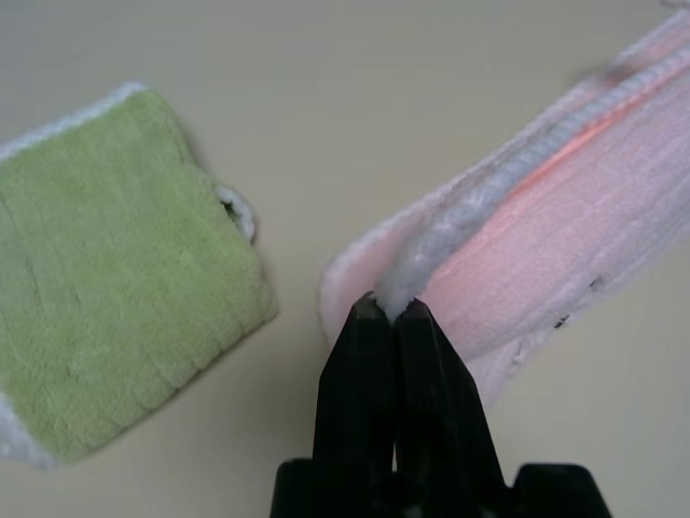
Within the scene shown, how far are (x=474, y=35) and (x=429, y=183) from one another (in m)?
0.13

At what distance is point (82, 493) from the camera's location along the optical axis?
0.19m

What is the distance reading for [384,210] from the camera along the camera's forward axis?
0.776 ft

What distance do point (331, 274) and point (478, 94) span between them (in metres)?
0.15

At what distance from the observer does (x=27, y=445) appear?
0.577ft

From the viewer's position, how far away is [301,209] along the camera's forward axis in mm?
243

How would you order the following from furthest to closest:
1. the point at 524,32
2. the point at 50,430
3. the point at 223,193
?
the point at 524,32 > the point at 223,193 > the point at 50,430

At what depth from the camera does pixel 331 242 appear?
232mm

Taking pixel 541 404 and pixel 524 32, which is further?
pixel 524 32

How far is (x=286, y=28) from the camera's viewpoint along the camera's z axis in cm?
30.7

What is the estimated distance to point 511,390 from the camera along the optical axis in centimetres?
19.2

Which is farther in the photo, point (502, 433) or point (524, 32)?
point (524, 32)

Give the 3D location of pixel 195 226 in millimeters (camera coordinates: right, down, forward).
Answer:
(-67, -19, 195)

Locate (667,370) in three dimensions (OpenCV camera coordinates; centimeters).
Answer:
(14.7, 4.6, 19.0)

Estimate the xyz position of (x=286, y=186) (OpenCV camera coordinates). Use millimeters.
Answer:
(-33, -48, 250)

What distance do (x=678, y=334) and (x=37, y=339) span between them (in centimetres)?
28.1

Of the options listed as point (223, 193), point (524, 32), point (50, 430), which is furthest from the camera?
point (524, 32)

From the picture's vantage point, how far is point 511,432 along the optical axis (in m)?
0.18

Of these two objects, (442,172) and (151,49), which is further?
(151,49)

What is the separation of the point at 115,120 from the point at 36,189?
52 mm

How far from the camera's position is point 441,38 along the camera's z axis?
0.29 meters

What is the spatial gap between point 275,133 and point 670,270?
230 mm

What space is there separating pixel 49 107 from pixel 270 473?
0.943 ft
